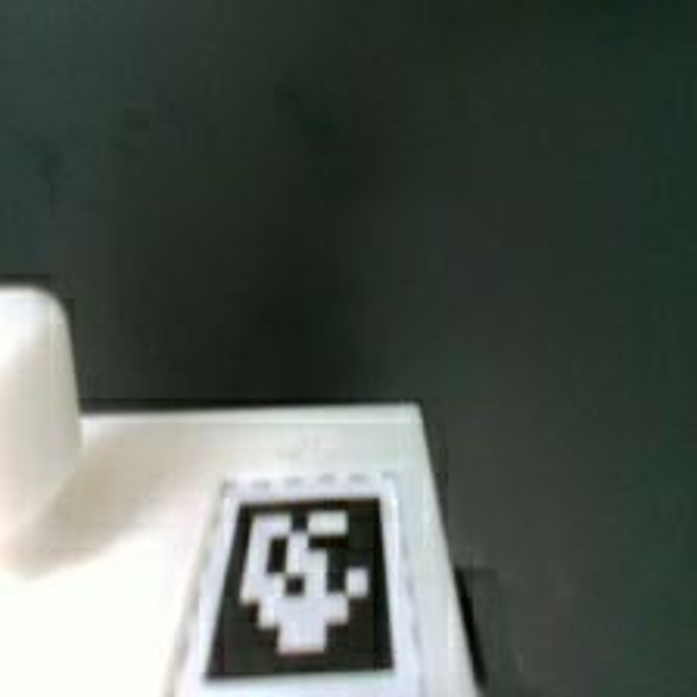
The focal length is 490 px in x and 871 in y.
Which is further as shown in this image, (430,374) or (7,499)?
(430,374)

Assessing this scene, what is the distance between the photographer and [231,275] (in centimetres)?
12.9

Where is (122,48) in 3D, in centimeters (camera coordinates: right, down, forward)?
(-5.5, -4.0, 11.8)

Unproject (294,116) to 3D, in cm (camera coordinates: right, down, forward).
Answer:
(-1.5, -3.2, 12.2)

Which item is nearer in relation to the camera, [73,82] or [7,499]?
[7,499]

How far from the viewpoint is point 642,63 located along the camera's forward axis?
12.1 cm

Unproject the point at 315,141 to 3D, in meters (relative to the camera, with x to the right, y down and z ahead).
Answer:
(-0.009, -0.028, 0.123)

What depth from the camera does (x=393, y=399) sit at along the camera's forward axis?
135 mm

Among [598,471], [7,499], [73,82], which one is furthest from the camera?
[598,471]

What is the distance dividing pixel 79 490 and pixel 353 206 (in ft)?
0.233

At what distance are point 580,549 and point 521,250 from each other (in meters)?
0.055

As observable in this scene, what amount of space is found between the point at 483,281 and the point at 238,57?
0.229ft

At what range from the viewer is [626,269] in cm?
13.0

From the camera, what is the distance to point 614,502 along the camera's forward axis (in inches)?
5.60

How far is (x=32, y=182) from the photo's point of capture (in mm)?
124

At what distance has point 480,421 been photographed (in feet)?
0.449

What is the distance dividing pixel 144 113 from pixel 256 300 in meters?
0.037

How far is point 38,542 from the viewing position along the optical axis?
0.250ft

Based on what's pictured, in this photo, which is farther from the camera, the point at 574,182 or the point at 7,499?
the point at 574,182

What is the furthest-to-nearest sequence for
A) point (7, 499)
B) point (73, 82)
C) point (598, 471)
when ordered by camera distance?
point (598, 471) > point (73, 82) > point (7, 499)

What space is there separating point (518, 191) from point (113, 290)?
4.16 inches

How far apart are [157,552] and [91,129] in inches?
2.95

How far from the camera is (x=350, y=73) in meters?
0.120
